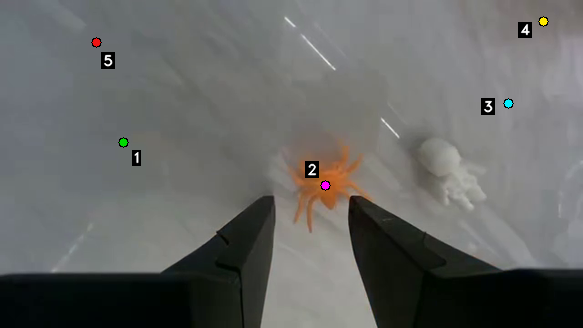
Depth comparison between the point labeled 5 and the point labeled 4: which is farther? Looks like the point labeled 4.
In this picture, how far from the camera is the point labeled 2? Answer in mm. It's 111mm away.
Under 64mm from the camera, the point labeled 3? no
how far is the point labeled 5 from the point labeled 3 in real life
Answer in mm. Approximately 141mm.
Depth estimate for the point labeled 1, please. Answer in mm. Approximately 91mm.
